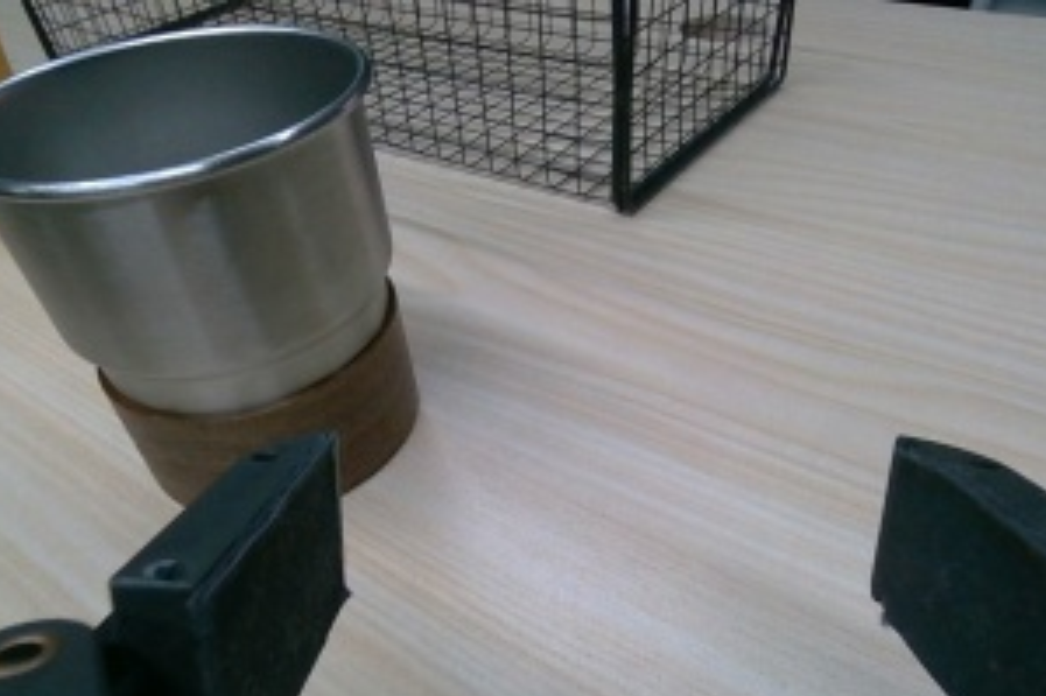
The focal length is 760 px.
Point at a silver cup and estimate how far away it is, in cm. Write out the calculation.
Position in the image: (187, 236)
Edges: (9, 245), (377, 200)
Size in the image = √((377 − 9)² + (245 − 200)²) = 371 px
True size ≈ 6.3 cm
Depth = focal length × true size / size in the image = 760 × 6.3 / 371 = 12.9 cm
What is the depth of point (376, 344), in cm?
16.6
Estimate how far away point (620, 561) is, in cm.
15.7
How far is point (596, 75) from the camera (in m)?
0.364
